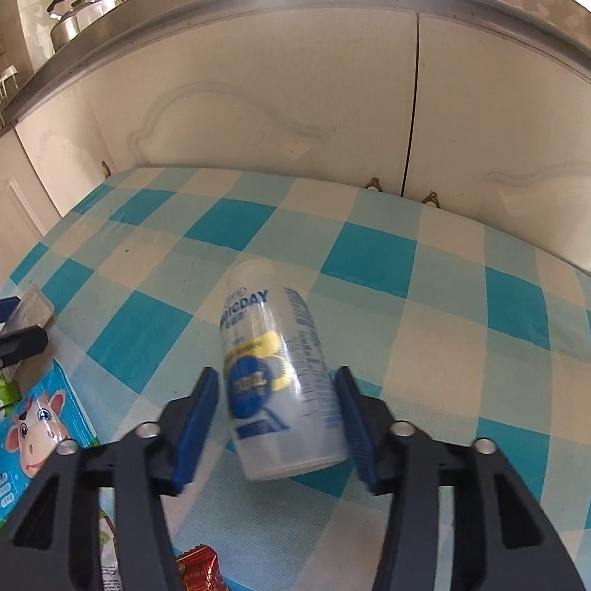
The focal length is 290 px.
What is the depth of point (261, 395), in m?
0.094
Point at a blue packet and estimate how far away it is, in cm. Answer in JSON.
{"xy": [49, 415], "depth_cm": 11.6}
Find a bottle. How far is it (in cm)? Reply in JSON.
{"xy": [287, 424], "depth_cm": 8.8}
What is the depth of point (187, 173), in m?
0.282
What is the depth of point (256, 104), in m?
0.214
